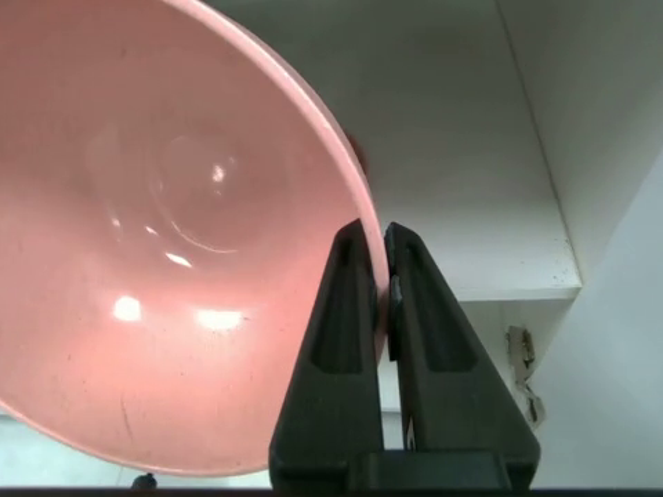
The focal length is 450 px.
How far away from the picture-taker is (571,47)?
1.019 feet

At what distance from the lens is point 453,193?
1.252 feet

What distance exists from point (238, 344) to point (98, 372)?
0.050m

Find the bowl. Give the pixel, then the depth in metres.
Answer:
(113, 235), 0.170 metres

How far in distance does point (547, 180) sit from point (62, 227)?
351 mm

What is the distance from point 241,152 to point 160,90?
30mm

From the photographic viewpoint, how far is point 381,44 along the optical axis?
51.8cm

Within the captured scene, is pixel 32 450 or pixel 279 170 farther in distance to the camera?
pixel 32 450

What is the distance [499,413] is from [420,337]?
2.0cm

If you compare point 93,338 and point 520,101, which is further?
point 520,101

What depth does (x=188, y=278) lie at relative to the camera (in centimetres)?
17.6

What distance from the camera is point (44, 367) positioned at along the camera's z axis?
6.13 inches

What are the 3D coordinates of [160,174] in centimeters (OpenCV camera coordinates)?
(-6.2, -2.6, 16.3)

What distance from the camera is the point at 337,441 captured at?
0.067m

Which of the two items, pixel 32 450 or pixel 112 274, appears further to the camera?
pixel 32 450

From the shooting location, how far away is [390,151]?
1.380ft

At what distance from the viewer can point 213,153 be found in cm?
15.5

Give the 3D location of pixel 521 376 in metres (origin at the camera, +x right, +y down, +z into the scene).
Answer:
(0.196, 0.133, 0.459)
